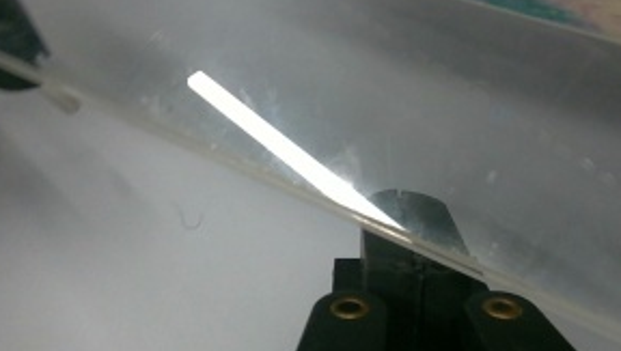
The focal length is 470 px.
[request] distance camera the point at (266, 102)
(Unit: millimetres)
[reply] 187 mm
[request] How far from the camera would you say the point at (389, 63) is, in millimetres?
[reply] 173 mm
[request] Let me check the distance from the point at (440, 296) to the point at (78, 95). (Unit: millimetres)
[reply] 207 mm
[request] checking depth order, the point at (440, 296) or the point at (70, 349) nearer the camera?
[reply] The point at (440, 296)
[request] Where along the depth axis is the point at (302, 220), counting from the camera, in millimetres?
[reply] 154 mm
[request] Find the depth of the point at (78, 95). (Unit: millimetres)
[reply] 228 mm
[request] Let me know the depth of the point at (180, 78). (Unit: millimetres)
[reply] 212 mm
[request] Distance from the point at (302, 220) to the point at (266, 102), in millimetres?
[reply] 57 mm
